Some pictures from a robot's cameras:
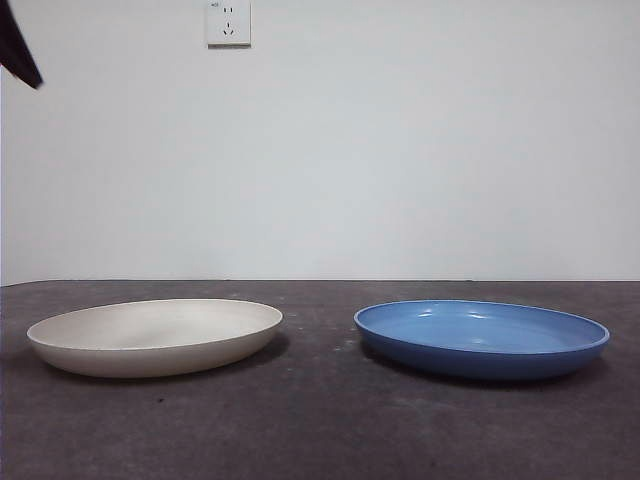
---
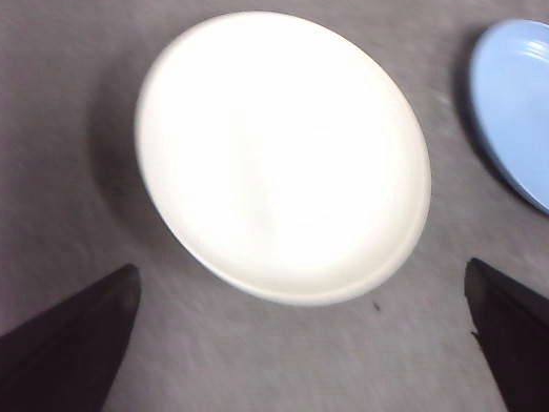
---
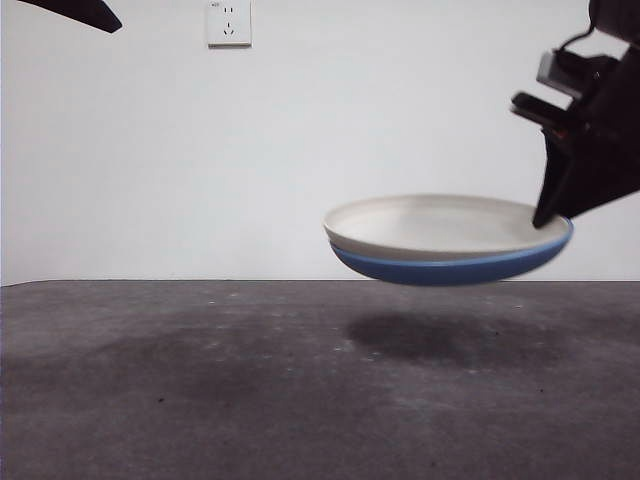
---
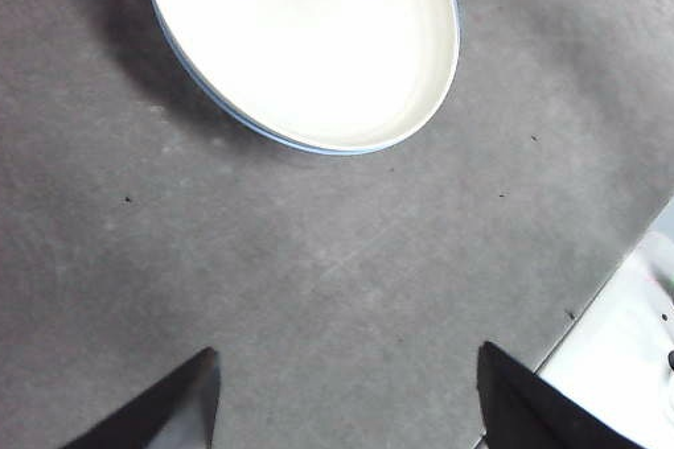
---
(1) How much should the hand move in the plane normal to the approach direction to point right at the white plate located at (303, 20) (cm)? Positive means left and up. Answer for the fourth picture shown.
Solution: [3.4, 5.4]
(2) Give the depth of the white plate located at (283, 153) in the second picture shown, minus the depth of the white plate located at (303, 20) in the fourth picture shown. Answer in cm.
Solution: -7.9
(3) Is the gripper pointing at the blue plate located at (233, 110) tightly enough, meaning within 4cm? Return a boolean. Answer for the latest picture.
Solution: false
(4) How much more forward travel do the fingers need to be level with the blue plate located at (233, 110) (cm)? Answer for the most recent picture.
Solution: 25.2
